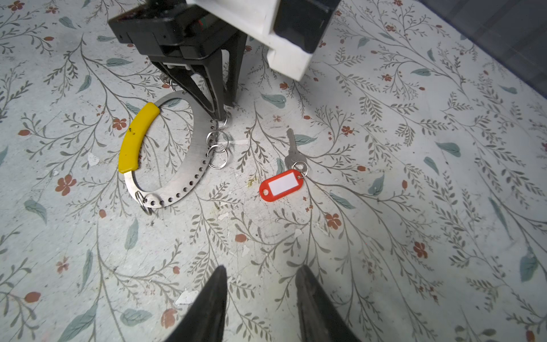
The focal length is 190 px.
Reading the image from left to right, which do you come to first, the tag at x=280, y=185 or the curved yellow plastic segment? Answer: the curved yellow plastic segment
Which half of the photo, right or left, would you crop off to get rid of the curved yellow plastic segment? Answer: left
